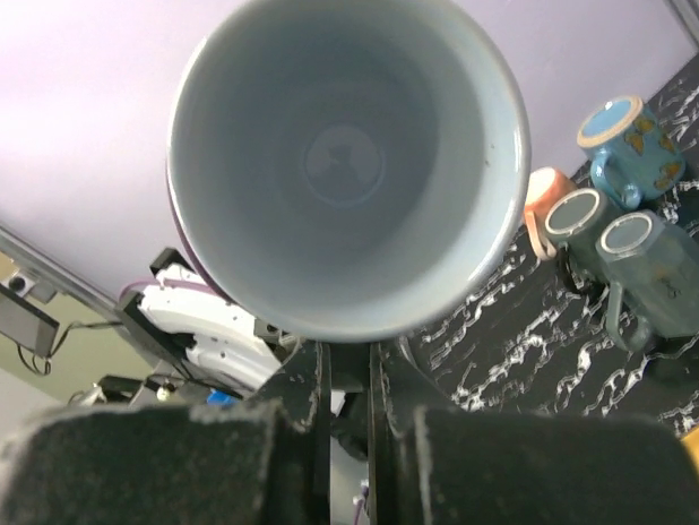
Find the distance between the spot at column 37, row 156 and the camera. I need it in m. 0.706 meters
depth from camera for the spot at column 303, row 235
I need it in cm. 13.3 centimeters
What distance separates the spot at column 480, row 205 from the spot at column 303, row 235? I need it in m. 0.051 meters
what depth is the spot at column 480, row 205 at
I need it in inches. 4.5 inches
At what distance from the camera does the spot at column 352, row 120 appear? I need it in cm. 13.3 centimeters
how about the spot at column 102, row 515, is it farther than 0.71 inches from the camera yes
